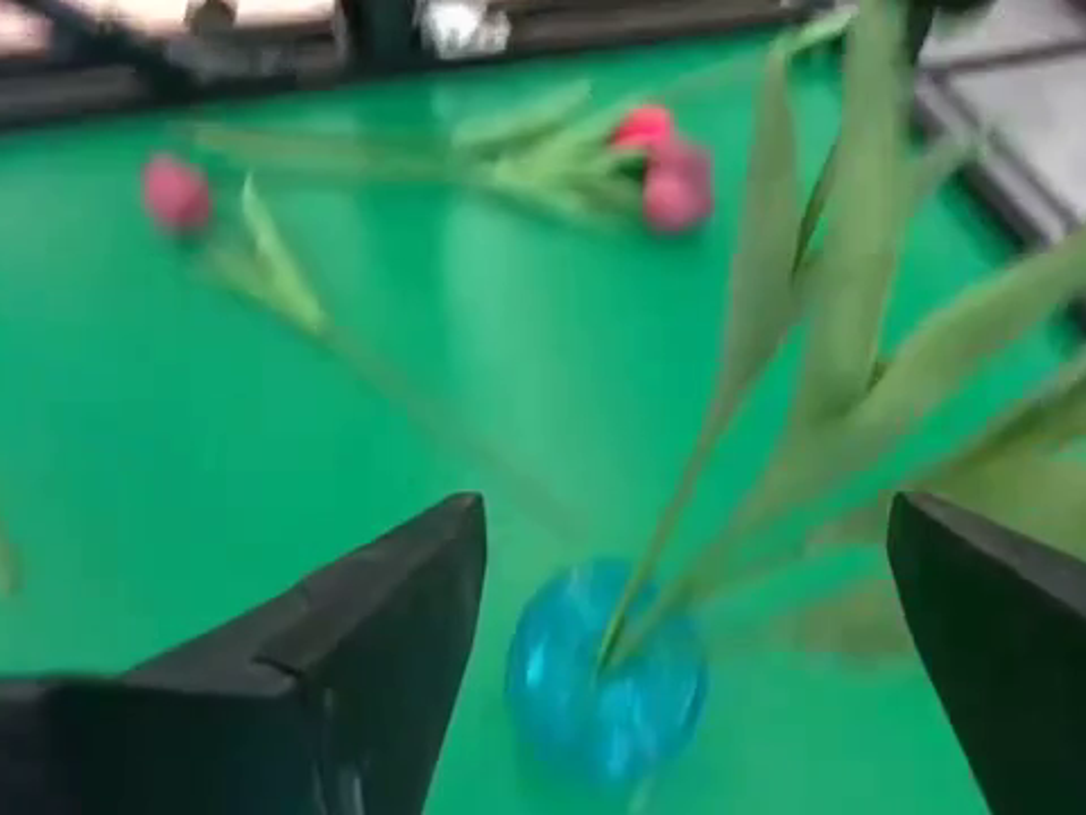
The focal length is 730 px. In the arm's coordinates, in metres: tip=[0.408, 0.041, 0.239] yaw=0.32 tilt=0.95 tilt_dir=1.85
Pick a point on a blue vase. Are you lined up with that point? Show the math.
Blue vase: pixel (607, 723)
Spot straight below the gripper: (630, 724)
Gap right in the picture ≈ -0.007 m
Gap up in the picture ≈ 0.000 m
Picture right, in the arm's axes = (cos(yaw), sin(yaw)) = (cos(0.32), sin(0.32)) = (0.949, 0.315)
Picture up, in the arm's axes = (-sin(yaw), cos(yaw)) = (-0.315, 0.949)
Move = gap right × picture right + gap up × picture up = -0.007 × (0.949, 0.315) + 0.000 × (-0.315, 0.949) = (-0.007, -0.002) m
Target = tip + move = (0.408, 0.041) + (-0.007, -0.002) = (0.401, 0.039) m
Length of the move = √((-0.007)² + (-0.002)²) = 0.007 m
Lined up (within 0.02 m)? 0.007 < 0.02, so yes
